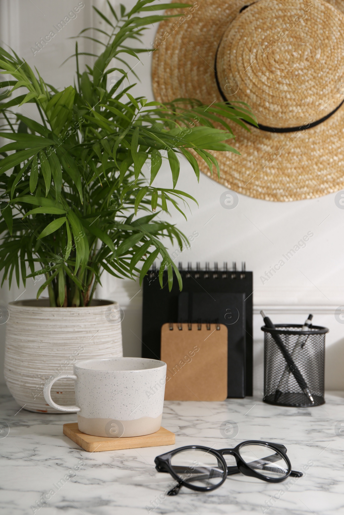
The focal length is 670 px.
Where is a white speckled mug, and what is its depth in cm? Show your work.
Pixel: (116, 395)
Edges: (45, 396), (163, 395)
Apparent span = √((163 − 45)² + (396 − 395)²) = 118 px
True span ≈ 12.5 cm
Distance from the camera = focal length × true span / apparent span = 670 × 12.5 / 118 = 71.0 cm
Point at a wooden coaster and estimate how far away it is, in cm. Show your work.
Pixel: (117, 443)
Edges: (63, 433), (175, 441)
Apparent span = √((175 − 63)² + (441 − 433)²) = 112 px
True span ≈ 11.7 cm
Distance from the camera = focal length × true span / apparent span = 670 × 11.7 / 112 = 70.0 cm
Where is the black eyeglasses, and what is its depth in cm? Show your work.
Pixel: (217, 468)
Edges: (156, 468), (289, 461)
Apparent span = √((289 − 156)² + (468 − 461)²) = 133 px
True span ≈ 12.9 cm
Distance from the camera = focal length × true span / apparent span = 670 × 12.9 / 133 = 65.0 cm
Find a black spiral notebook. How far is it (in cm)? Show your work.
Pixel: (213, 287)
Edges: (146, 276), (252, 347)
Apparent span = √((252 − 146)² + (347 − 276)²) = 128 px
True span ≈ 18.2 cm
Distance from the camera = focal length × true span / apparent span = 670 × 18.2 / 128 = 95.3 cm
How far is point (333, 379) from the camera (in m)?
0.987
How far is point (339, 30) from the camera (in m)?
0.918
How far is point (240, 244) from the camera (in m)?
1.003
